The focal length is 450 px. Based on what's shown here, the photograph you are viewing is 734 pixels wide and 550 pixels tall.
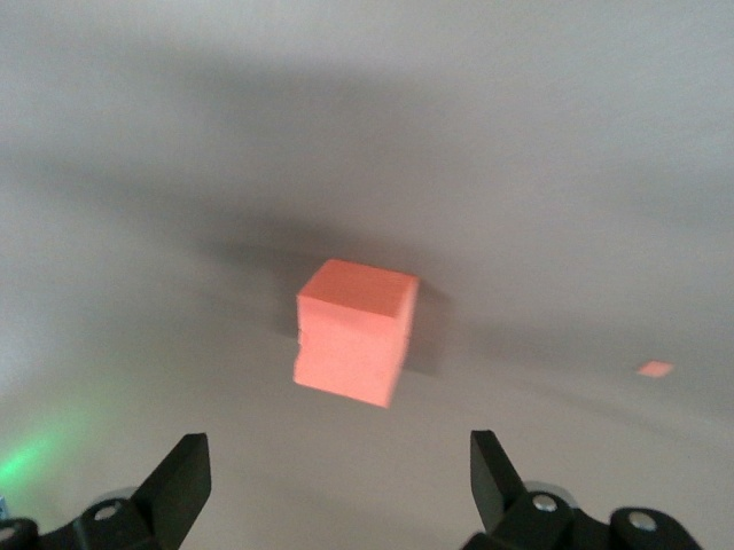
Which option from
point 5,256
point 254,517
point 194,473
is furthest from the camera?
point 254,517

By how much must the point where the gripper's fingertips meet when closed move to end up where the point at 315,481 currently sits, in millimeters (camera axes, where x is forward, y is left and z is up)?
(237, 38, -127)

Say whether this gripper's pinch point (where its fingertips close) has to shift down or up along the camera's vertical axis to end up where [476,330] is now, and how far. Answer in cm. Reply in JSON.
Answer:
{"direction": "up", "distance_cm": 2.3}

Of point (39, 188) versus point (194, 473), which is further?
point (39, 188)

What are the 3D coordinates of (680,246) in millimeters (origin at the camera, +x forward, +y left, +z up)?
(248, -175, 17)

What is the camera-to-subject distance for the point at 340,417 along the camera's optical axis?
0.363 m

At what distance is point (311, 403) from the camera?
36.5 cm

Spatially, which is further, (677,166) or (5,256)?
(5,256)

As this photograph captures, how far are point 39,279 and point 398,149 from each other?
33.6 cm

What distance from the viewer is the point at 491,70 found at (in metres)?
0.237

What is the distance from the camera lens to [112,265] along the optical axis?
13.96 inches

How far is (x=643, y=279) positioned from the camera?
259mm

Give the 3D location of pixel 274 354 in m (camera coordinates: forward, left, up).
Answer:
(0.352, 0.076, -0.062)

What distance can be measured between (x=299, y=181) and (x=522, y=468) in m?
0.265

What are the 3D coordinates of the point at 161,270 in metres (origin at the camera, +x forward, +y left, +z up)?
(0.344, 0.163, 0.005)

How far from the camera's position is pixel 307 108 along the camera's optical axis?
0.880ft

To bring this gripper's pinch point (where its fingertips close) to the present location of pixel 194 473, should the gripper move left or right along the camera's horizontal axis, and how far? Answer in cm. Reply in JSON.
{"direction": "left", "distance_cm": 4.4}

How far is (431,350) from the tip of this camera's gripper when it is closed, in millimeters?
161

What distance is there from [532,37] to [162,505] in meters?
0.255

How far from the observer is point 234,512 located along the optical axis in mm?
450

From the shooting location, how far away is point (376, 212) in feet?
0.934

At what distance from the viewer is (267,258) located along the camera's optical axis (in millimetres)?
316

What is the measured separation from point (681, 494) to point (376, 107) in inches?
13.17

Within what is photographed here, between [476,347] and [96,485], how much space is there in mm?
465

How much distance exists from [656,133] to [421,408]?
0.767 feet

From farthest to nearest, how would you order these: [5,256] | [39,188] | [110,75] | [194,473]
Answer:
1. [5,256]
2. [39,188]
3. [110,75]
4. [194,473]

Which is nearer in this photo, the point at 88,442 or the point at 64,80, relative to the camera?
the point at 64,80
